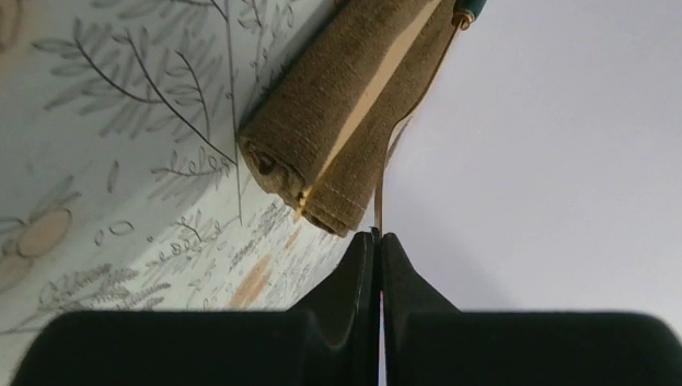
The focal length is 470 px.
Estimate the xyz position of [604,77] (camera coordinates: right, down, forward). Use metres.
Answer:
(0.269, -0.118, 0.450)

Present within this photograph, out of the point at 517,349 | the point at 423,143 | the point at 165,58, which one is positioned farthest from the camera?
the point at 423,143

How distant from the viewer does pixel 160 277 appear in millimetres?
142

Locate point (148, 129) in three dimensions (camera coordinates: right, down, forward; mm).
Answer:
(-36, -12, 91)

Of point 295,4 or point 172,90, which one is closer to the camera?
point 172,90

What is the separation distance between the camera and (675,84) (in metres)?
0.417

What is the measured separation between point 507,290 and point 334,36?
77.8 cm

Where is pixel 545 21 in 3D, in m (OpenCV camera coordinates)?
(0.204, -0.171, 0.444)

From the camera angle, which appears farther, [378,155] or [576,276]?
[576,276]

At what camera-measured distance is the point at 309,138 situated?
0.403 ft

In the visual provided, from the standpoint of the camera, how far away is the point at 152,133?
93 millimetres

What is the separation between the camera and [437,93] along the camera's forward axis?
58.5cm

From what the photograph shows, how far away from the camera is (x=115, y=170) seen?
0.090 m

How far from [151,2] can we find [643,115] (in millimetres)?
517

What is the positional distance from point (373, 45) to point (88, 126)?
0.079m

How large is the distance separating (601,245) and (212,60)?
2.142 ft

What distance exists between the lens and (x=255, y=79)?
0.120 metres

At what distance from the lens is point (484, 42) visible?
1.632ft

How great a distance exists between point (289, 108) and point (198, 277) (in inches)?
3.28

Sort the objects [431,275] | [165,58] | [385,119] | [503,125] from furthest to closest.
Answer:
[431,275], [503,125], [385,119], [165,58]

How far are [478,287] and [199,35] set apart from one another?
0.844 m

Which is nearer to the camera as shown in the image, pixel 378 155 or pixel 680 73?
pixel 378 155

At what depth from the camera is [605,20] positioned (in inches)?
16.20
